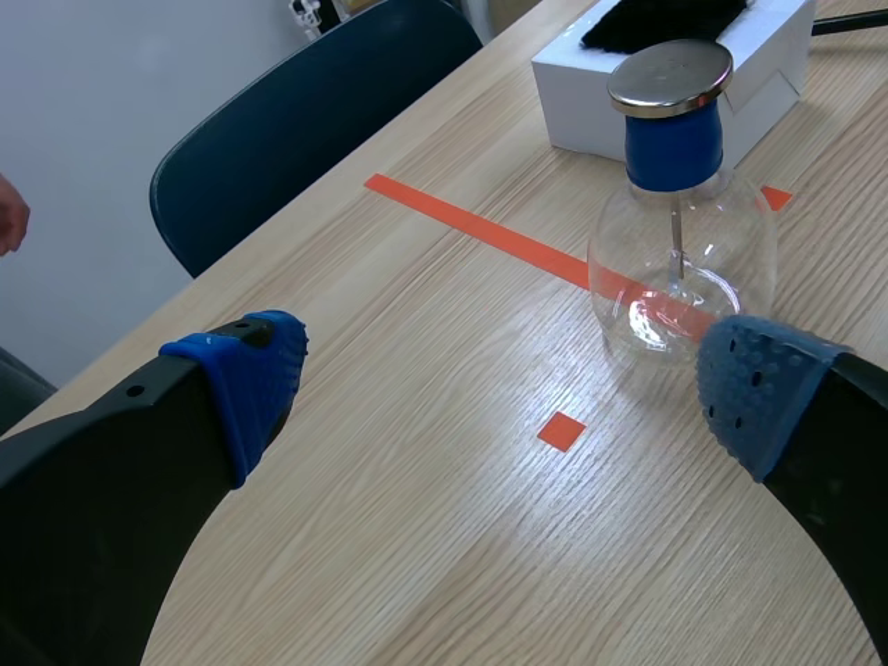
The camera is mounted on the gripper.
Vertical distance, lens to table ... 27.7 cm
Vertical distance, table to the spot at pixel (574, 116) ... 3.5 cm
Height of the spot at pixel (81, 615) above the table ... 22.3 cm
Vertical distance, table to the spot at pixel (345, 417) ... 0.0 cm
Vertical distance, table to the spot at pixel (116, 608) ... 21.7 cm
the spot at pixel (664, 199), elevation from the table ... 10.7 cm
